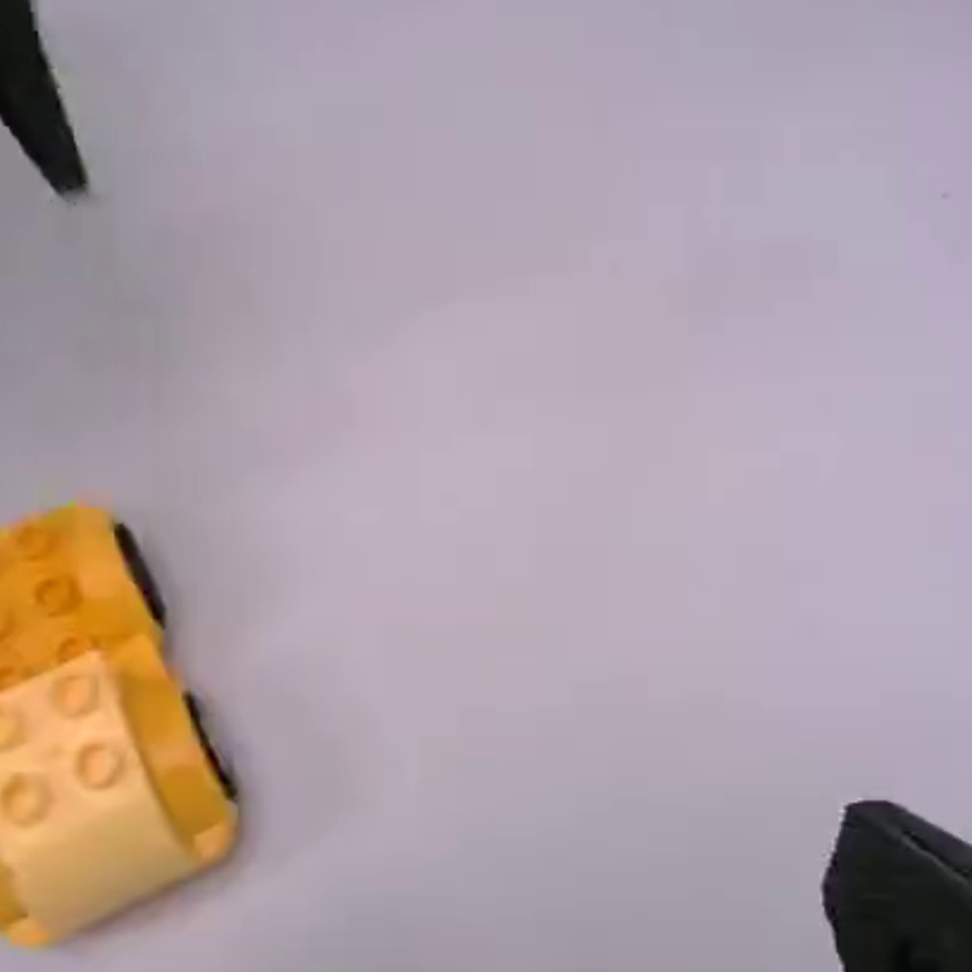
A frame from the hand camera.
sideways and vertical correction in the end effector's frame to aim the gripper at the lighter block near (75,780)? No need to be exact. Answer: 0.06 m left, 0.06 m down
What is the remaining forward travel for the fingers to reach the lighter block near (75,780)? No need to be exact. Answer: about 0.08 m
